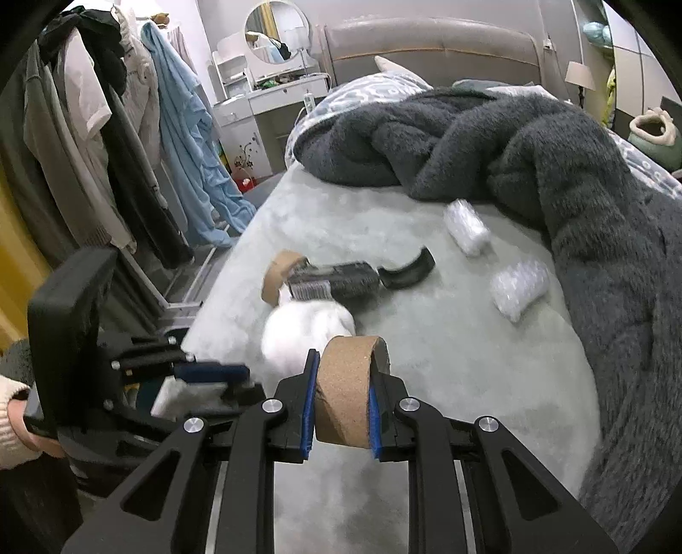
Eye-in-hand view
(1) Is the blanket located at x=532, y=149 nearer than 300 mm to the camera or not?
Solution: Yes.
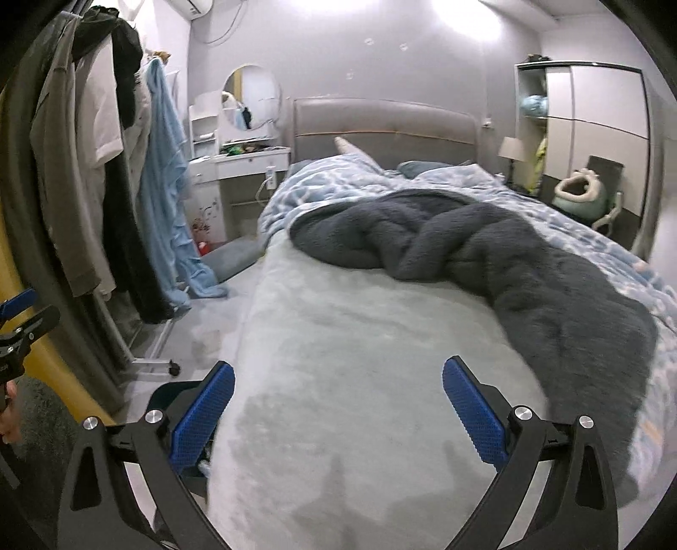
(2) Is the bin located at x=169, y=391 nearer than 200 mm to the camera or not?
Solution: No.
